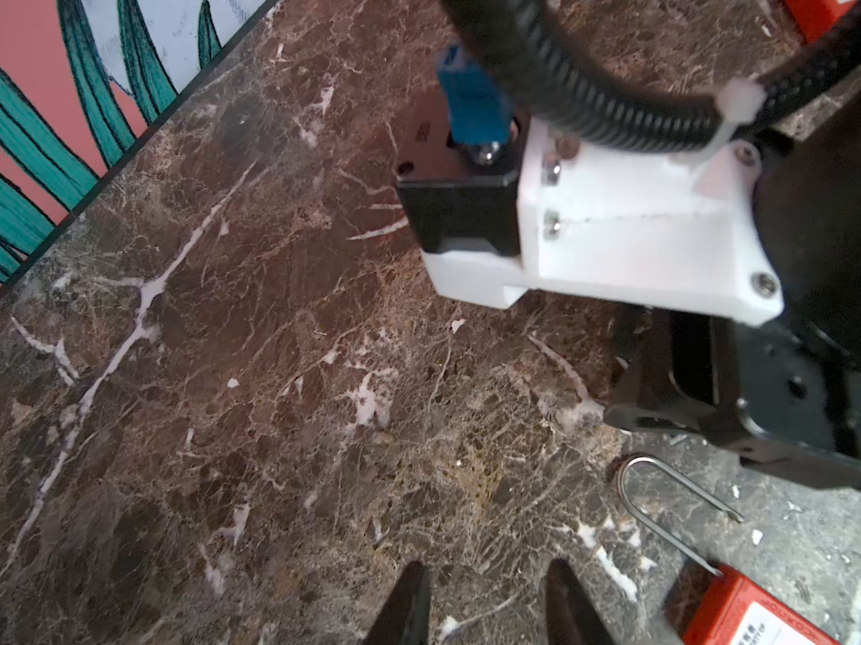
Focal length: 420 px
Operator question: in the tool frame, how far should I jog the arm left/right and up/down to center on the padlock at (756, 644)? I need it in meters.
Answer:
right 0.112, down 0.089
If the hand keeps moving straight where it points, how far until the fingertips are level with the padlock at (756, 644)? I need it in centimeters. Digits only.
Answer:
3.7
